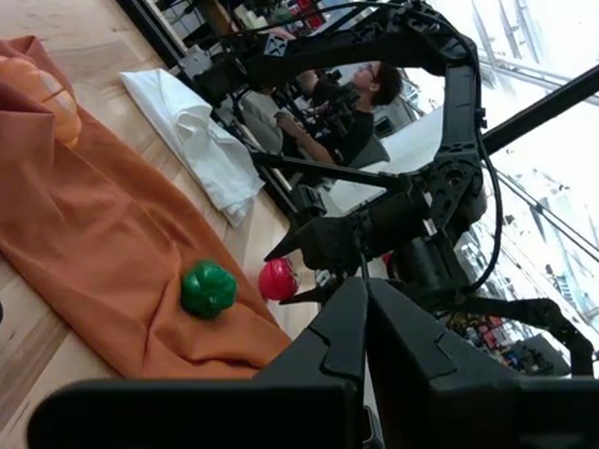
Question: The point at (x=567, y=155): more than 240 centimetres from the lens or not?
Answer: Yep.

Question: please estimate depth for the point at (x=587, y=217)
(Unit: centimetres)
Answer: 375.4 centimetres.

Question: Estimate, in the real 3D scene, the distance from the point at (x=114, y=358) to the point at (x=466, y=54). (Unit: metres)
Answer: 0.541 metres.

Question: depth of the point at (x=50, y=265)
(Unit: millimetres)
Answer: 272 millimetres.

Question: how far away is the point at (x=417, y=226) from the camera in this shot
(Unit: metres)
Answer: 0.456 metres.

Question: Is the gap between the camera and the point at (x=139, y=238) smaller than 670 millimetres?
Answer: Yep.

